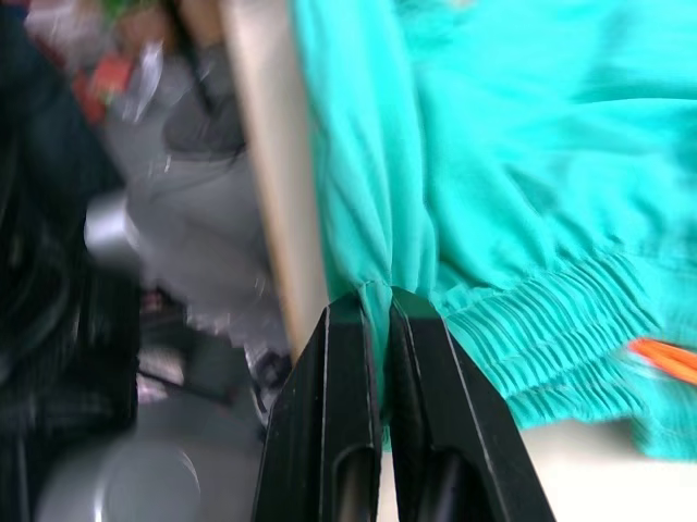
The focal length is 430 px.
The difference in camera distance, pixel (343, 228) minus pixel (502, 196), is -1.0 in.
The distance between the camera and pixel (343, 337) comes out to 2.9 in.
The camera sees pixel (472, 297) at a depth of 4.3 in.
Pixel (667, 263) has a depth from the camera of 4.5 in.
